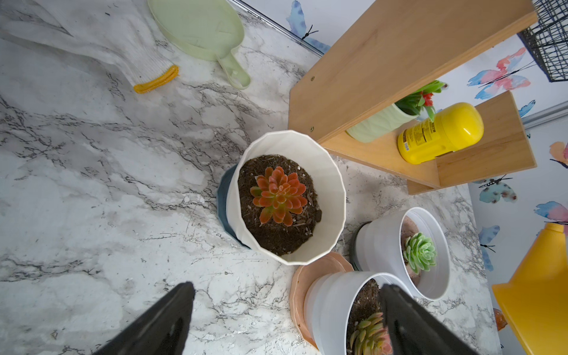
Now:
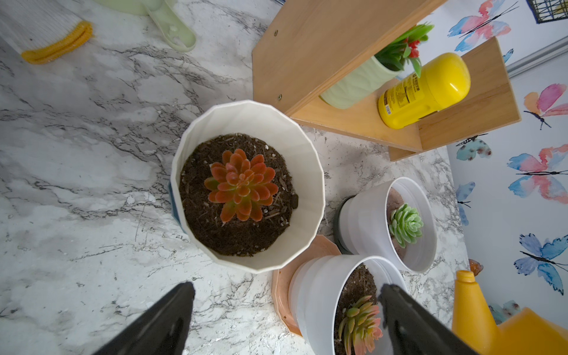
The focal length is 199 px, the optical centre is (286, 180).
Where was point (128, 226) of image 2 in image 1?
[182, 219]
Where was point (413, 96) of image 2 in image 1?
[430, 137]
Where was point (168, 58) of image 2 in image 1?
[226, 92]
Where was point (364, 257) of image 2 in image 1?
[376, 273]
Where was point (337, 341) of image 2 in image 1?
[348, 351]
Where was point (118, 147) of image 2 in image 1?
[183, 157]
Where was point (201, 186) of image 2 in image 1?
[246, 192]
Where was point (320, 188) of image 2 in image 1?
[342, 206]
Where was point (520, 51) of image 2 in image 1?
[542, 102]
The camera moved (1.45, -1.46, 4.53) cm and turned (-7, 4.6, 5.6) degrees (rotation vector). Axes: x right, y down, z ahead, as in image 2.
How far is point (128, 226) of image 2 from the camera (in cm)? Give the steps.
In image 1: (182, 219)
Lens distortion: small
Without the rotation = (182, 219) rotated by (7, -4.6, -5.6) degrees = (166, 206)
Disparity in x = 166 - 128 = 38 px
Pixels from centre = 166 - 286 = -120 px
Depth = (focal length * move right - pixels from centre * move ahead) / disparity = (199 * 1.45 - (-120) * 4.53) / 38 = (288.55 - (-543.6)) / 38 = 832.15 / 38 = 21.9 cm
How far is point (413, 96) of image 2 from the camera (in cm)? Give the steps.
In image 1: (430, 137)
Lens distortion: small
Without the rotation = (430, 137) rotated by (7, -4.6, -5.6) degrees = (406, 101)
Disparity in x = 406 - 413 = -7 px, too small to triangulate
Depth ≈ 32.4 cm
